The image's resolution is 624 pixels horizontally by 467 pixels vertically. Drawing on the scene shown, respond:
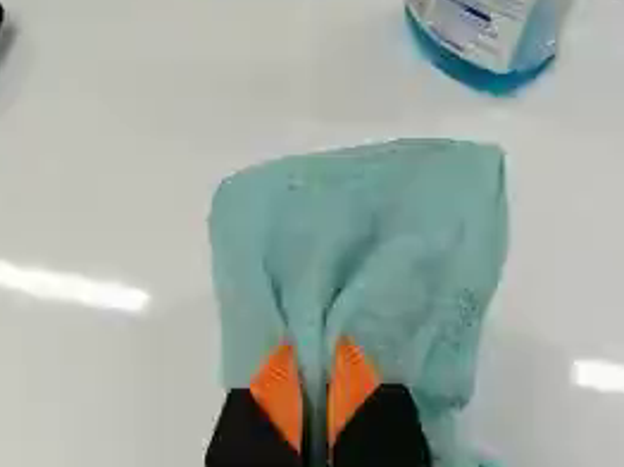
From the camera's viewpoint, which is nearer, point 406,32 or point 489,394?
point 489,394

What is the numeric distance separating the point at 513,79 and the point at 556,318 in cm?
16.7

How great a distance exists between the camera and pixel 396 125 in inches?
14.99

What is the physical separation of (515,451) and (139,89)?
0.330m

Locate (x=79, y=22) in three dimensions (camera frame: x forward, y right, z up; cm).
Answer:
(44.6, -17.9, 16.1)

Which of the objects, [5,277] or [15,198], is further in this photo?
[15,198]

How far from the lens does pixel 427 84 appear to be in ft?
1.311

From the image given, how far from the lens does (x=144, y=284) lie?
1.048 ft

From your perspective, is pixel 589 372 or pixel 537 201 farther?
pixel 537 201

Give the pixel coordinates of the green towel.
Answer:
(365, 239)

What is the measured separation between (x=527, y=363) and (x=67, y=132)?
0.321 m

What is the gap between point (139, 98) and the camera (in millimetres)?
400

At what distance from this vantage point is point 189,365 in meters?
0.292

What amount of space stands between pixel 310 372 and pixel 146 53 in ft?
1.123

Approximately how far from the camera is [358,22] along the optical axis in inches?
17.21

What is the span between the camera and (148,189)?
35.7cm

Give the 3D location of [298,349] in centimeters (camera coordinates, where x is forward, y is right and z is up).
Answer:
(15.6, -0.4, -3.2)

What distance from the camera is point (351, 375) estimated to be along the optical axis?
14.3 cm
